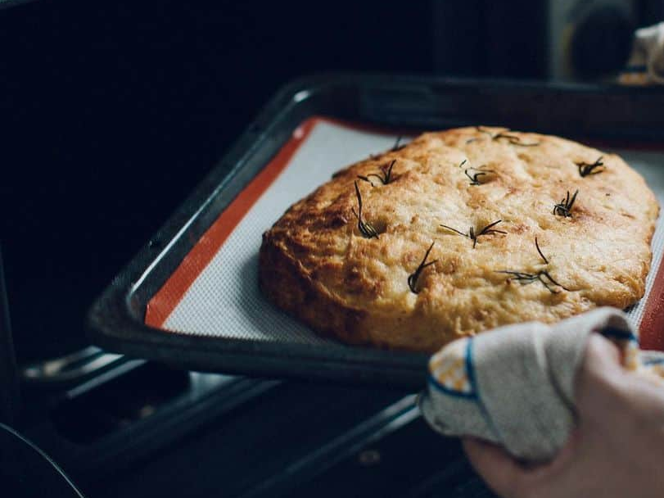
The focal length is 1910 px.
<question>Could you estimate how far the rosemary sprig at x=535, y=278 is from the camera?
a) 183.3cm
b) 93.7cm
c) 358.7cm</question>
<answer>b) 93.7cm</answer>
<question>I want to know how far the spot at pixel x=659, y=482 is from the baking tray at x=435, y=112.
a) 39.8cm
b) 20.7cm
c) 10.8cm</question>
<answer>a) 39.8cm</answer>
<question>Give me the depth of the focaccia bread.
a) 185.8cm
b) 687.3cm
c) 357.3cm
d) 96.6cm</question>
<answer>d) 96.6cm</answer>
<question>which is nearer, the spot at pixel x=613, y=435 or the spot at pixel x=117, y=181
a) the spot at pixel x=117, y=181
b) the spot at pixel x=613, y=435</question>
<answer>b) the spot at pixel x=613, y=435</answer>
